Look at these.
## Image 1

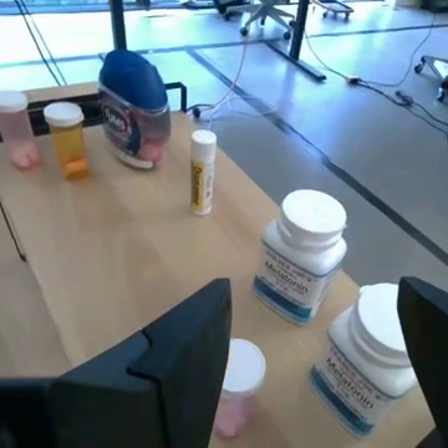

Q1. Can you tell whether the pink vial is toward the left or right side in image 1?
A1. left

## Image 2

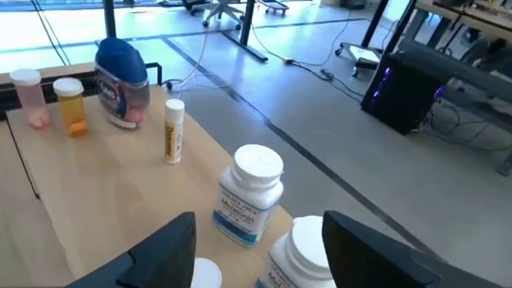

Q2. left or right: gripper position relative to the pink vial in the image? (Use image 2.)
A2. right

